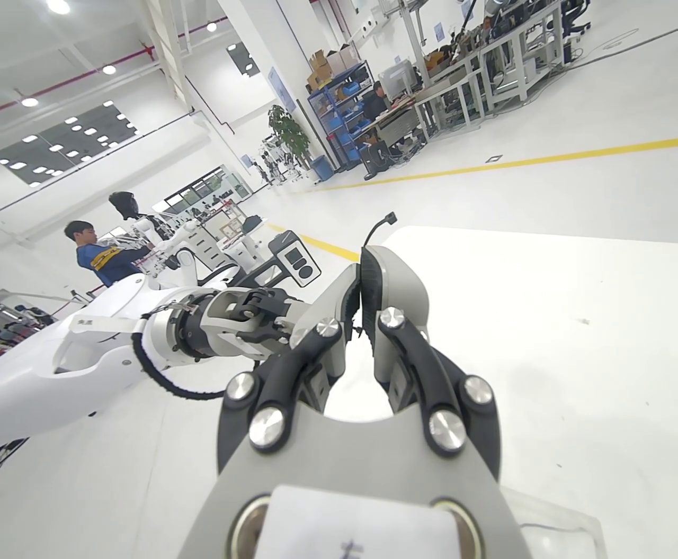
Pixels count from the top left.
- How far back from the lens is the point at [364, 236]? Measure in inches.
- 96.2 inches
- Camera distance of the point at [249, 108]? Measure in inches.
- 226.9 inches
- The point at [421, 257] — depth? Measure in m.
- 0.612 metres
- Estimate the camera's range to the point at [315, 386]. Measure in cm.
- 7.9 centimetres
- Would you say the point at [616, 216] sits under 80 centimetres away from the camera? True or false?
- false
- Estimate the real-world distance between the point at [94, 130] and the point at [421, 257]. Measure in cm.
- 763.7 centimetres
